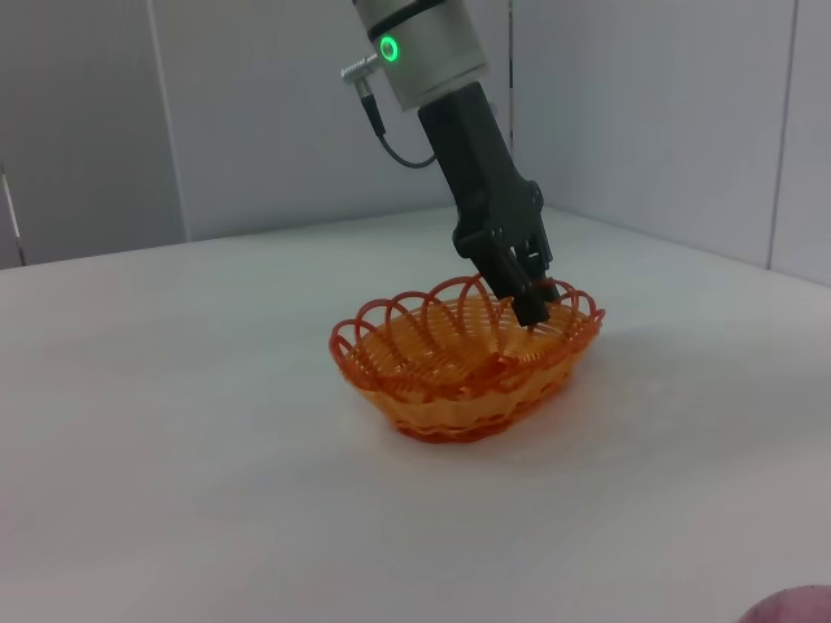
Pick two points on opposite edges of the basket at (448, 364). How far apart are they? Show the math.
True span ≈ 14.0 cm
Edge pixels: (359, 389), (601, 322)
Span in the image = √((601 - 359)² + (389 - 322)²) = 251 px
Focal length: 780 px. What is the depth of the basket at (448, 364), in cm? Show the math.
Distance = focal length · true span / span in the image = 780 · 14.0 / 251 = 43.5 cm
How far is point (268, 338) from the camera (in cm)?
55.7
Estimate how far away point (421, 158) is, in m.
0.951
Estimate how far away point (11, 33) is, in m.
0.970
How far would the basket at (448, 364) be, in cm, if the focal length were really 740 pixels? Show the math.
Distance = focal length · true span / span in the image = 740 · 14.0 / 251 = 41.3 cm
